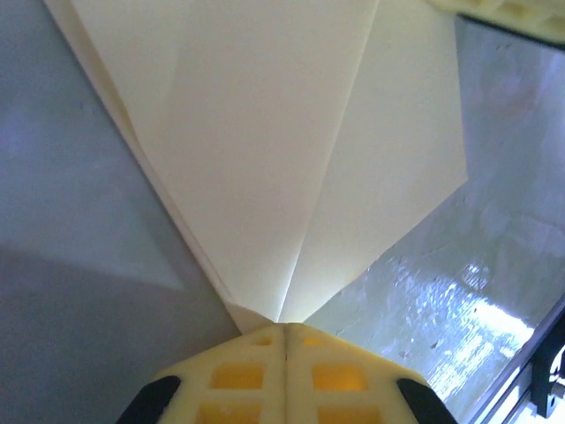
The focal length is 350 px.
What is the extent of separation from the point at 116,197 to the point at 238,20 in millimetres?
41

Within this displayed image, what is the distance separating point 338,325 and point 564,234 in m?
0.183

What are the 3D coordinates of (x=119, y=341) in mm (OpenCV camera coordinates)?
(-33, 26, 70)

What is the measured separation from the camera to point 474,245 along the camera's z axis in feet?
0.476

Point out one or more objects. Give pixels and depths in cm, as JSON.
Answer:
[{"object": "yellow sheet", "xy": [266, 159], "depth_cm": 7.8}]

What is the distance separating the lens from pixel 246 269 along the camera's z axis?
8.3cm

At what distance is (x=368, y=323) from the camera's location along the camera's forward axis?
0.116 metres

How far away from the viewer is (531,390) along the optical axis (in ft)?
0.813

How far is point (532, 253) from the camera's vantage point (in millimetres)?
186

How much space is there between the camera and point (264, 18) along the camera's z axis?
0.230 ft

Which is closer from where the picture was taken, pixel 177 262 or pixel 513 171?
pixel 177 262

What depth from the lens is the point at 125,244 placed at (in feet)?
0.215

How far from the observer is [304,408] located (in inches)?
2.20

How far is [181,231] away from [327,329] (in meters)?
0.057

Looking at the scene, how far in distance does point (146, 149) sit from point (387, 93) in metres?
0.065

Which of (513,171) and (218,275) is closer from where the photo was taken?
(218,275)

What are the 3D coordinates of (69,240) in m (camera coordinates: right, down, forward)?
(-0.037, 0.005, 0.060)

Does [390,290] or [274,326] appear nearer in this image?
[274,326]
